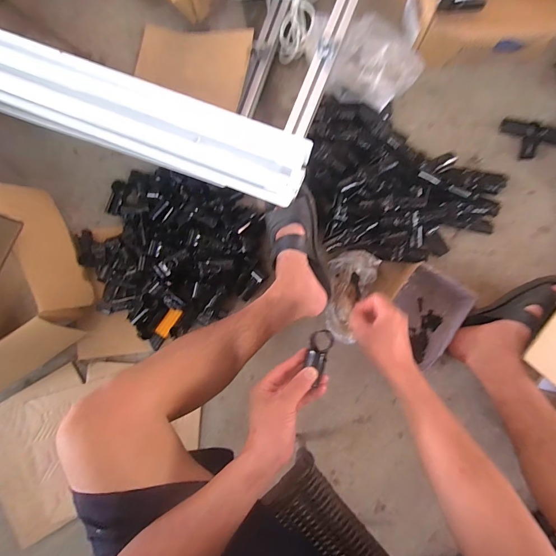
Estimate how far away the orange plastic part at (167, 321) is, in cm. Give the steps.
Opposite edges: (177, 309), (159, 336)
True span ≈ 7.3 cm
Apparent span = √((177 - 159)² + (336 - 309)²) = 32 px
Focal length ≈ 340 px
Depth = focal length · true span / apparent span = 340 · 7.3 / 32 = 77.6 cm
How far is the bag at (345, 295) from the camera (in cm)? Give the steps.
Opposite edges: (365, 251), (335, 340)
True span ≈ 20.3 cm
Apparent span = √((365 - 335)² + (340 - 251)²) = 94 px
Depth = focal length · true span / apparent span = 340 · 20.3 / 94 = 73.4 cm
